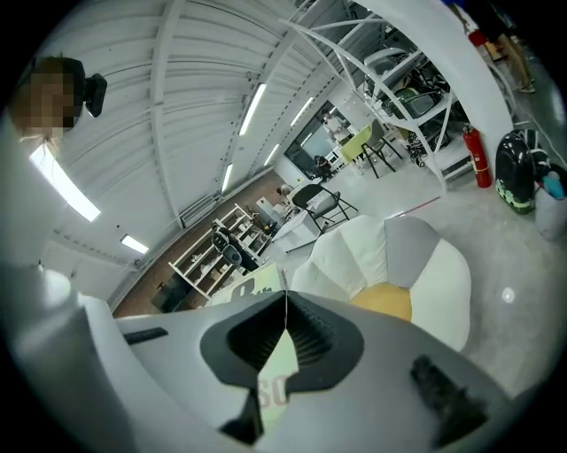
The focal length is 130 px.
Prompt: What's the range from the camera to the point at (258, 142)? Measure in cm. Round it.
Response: 446 centimetres

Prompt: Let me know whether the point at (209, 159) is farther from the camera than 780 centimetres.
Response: No

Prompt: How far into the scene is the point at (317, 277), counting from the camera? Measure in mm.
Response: 773 millimetres

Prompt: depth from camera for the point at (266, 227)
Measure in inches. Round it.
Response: 197 inches

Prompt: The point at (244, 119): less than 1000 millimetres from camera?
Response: No

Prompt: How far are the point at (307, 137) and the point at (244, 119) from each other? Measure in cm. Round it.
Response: 342 centimetres

